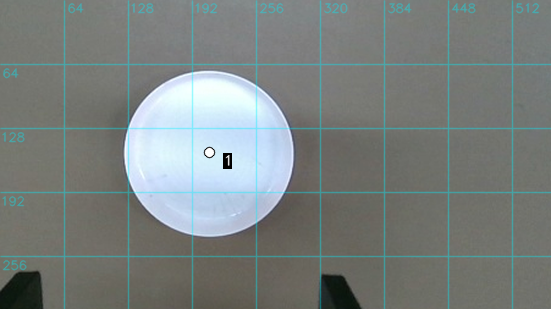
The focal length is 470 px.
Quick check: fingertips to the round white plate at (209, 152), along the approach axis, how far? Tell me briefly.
364 millimeters more.
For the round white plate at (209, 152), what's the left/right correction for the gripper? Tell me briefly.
My estimate is 6 millimeters to the right.
